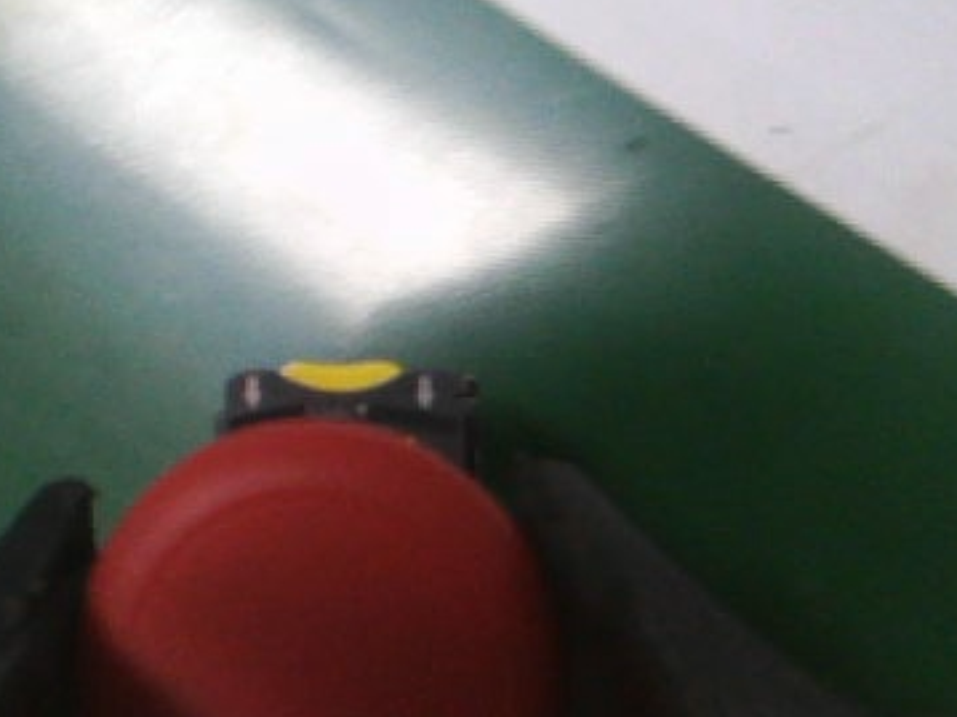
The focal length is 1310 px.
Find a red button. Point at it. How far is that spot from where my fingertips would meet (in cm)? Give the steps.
Where the fingertips would meet: at (329, 579), depth ≈ 11.7 cm
Red button: at (318, 662), depth ≈ 9.5 cm
Ahead = object depth - fingertip depth = 9.5 - 11.7 = -2.2 cm
Right of the fingertips ≈ -0.1 cm
Down from the fingertips ≈ 0.0 cm
Straight-line distance = √(ahead² + right² + down²) = √((-2.2)² + (-0.1)² + 0.0²) = 2.2 cm
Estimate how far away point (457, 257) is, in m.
0.199
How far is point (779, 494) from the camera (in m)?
0.188
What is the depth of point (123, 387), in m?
0.205
